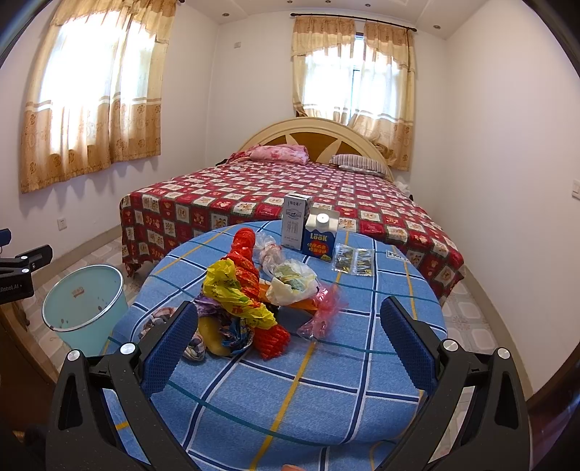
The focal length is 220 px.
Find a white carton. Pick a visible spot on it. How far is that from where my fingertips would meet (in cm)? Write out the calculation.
Where the fingertips would meet: pixel (288, 299), depth: about 12.9 cm
White carton: pixel (294, 226), depth: about 52.7 cm
Ahead = object depth - fingertip depth = 52.7 - 12.9 = 39.8 cm
Right of the fingertips: about 1.8 cm
Down from the fingertips: about -6.2 cm
Straight-line distance = sqrt(ahead^2 + right^2 + down^2) = sqrt(39.8^2 + 1.8^2 + (-6.2)^2) = 40.3 cm
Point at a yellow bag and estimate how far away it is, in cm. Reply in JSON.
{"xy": [232, 290], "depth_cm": 24.6}
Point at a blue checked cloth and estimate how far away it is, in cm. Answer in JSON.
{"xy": [326, 380], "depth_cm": 22.4}
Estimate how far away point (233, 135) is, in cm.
269.4
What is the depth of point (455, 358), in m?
0.052
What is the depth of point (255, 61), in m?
2.237
